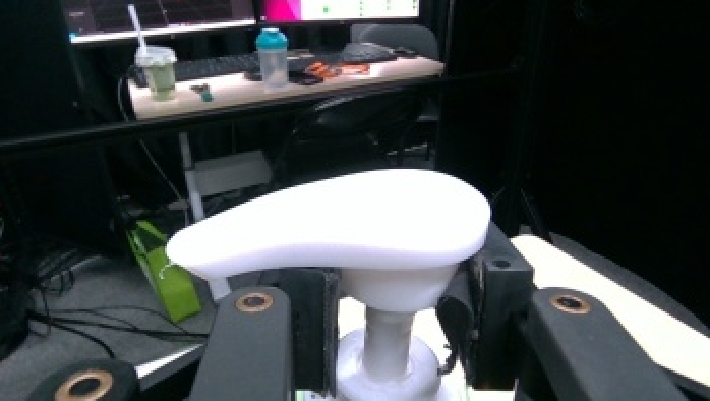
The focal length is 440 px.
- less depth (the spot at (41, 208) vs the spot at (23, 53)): The spot at (23, 53).
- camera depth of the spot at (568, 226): 1.54 meters.
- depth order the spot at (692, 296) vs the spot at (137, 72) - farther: The spot at (137, 72).
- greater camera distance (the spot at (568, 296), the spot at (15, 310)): The spot at (15, 310).
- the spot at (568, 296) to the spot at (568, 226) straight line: 1.63 meters.
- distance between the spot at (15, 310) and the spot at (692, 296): 2.03 meters.
